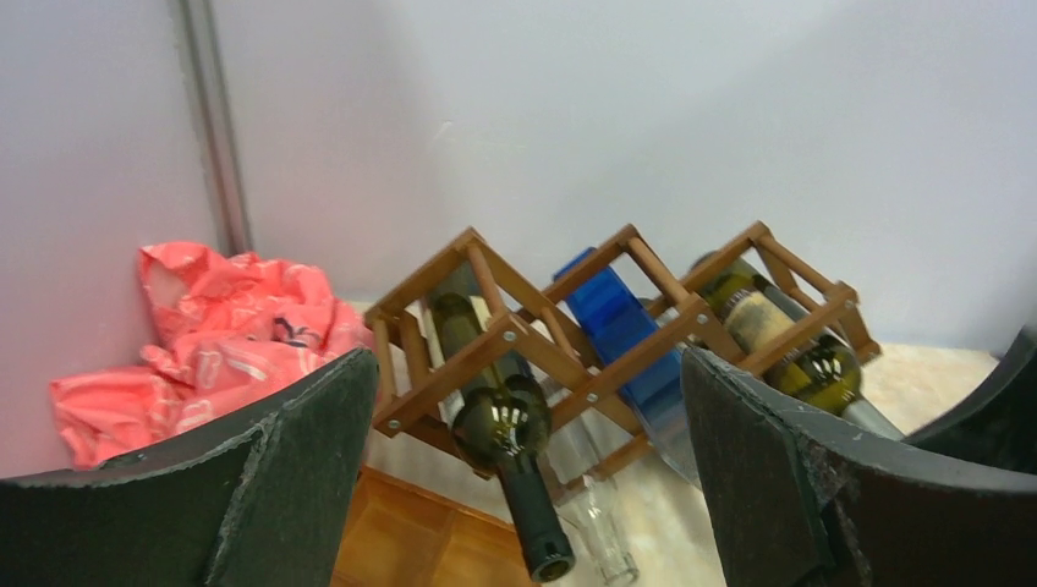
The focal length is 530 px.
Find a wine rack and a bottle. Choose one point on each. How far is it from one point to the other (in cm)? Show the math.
Wine rack: at (559, 351), depth ~ 39.2 cm
Bottle: at (498, 412), depth ~ 36.8 cm
Difference in the image plane ~ 5.9 cm
Depth difference = 39.2 - 36.8 = 2.4 cm
Distance = sqrt(difference in the image plane**2 + depth difference**2) = sqrt(5.9**2 + 2.4**2) = 6.4 cm
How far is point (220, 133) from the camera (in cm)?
60.3
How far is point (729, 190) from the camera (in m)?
0.698
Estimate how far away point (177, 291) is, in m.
0.541
